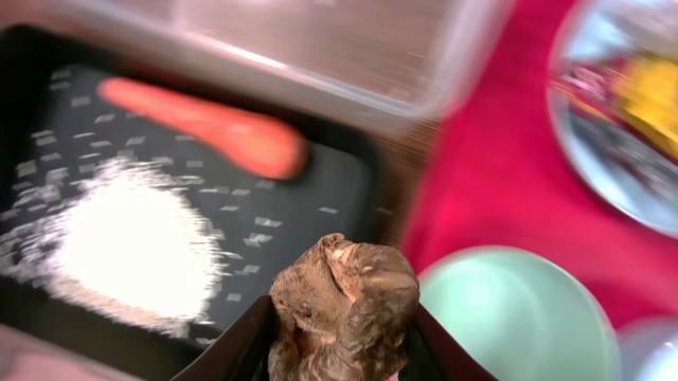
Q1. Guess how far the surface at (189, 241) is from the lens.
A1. 246mm

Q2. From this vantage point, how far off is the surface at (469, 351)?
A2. 233mm

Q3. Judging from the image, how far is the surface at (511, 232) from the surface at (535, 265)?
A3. 26mm

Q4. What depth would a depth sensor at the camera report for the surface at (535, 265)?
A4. 221mm

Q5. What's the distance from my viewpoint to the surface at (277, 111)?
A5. 250mm

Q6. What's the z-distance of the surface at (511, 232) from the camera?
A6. 237mm

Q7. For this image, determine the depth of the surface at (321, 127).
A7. 243mm

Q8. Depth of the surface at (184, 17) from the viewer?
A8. 258mm

